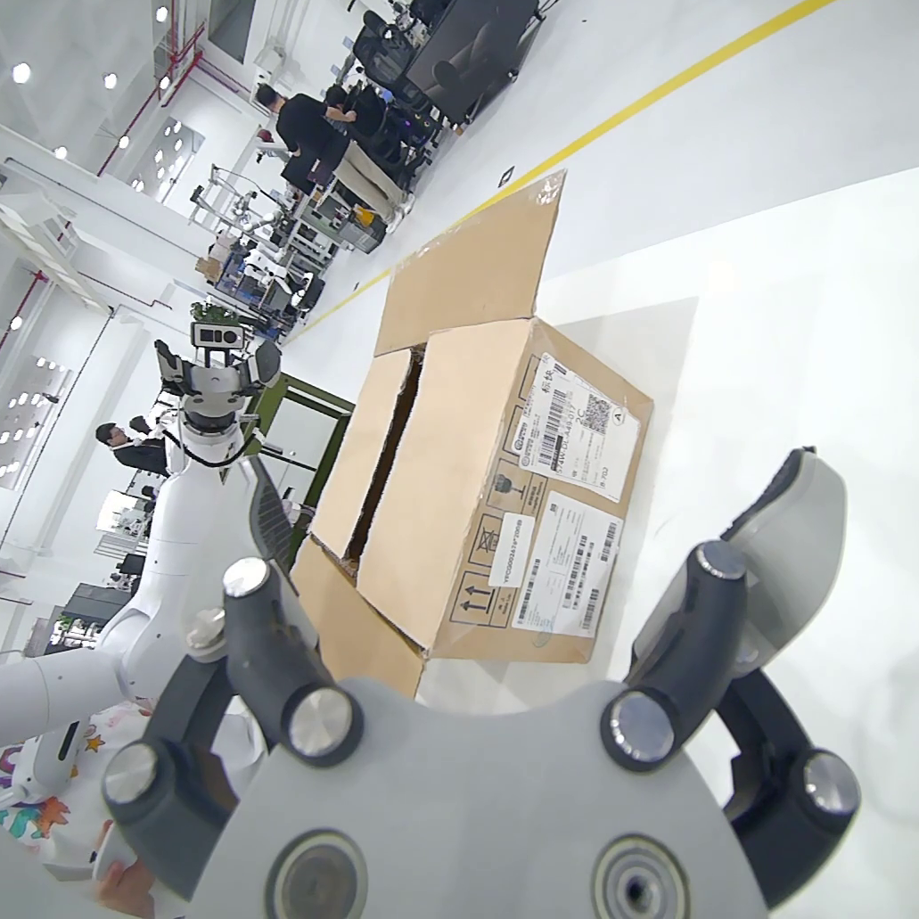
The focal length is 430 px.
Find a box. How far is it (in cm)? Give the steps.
Pixel: (479, 492)
Opposite edges: (432, 656), (555, 175)
Span in the image = sqrt((555 - 432)^2 + (656 - 175)^2) = 496 px
Actual span: about 34.3 cm
Distance from the camera = focal length * actual span / span in the image = 430 * 34.3 / 496 = 29.7 cm
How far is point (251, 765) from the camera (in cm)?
74.1
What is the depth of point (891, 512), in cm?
22.7
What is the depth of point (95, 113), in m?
4.81
